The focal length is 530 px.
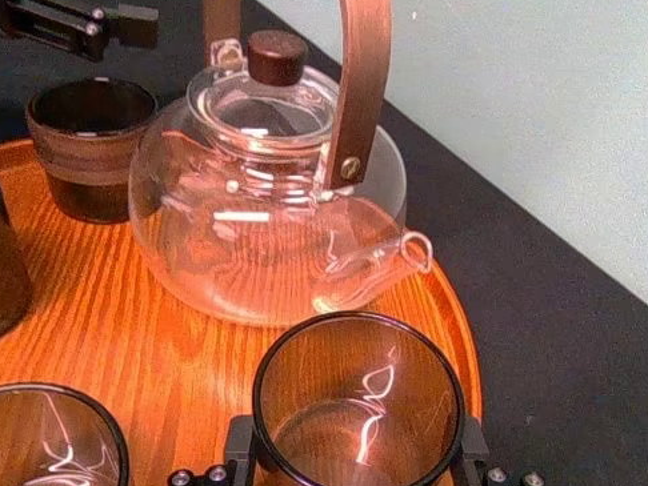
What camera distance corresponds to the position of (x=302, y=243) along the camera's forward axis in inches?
9.01

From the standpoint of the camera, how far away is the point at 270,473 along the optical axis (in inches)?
6.50

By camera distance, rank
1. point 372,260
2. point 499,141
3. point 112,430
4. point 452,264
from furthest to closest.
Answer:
point 499,141, point 452,264, point 372,260, point 112,430

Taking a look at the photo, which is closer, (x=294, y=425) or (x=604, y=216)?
(x=294, y=425)

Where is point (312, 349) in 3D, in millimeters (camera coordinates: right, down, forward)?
(-4, 39, 189)

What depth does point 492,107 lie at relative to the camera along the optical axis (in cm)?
40.6

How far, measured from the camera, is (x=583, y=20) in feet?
1.083

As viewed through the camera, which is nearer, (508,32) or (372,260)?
(372,260)

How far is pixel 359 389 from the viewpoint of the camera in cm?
20.4

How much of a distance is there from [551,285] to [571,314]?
0.082 ft

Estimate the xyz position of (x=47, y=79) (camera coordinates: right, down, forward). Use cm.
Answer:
(-22.8, -13.5, 44.5)

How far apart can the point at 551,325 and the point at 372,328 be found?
0.157 metres

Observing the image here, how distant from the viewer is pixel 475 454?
0.160 m

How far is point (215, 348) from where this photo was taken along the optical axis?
0.252 meters

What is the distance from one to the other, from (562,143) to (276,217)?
23.5cm

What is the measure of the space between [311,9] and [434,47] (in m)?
0.201

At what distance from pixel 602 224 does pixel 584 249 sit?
2.3 cm

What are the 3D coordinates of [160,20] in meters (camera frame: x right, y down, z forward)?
(-0.174, -0.238, 0.578)

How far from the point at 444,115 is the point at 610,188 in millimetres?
159

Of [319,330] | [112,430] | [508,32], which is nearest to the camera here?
[112,430]

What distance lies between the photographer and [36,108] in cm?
29.2

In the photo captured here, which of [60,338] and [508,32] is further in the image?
[508,32]

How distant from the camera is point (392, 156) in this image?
0.894ft
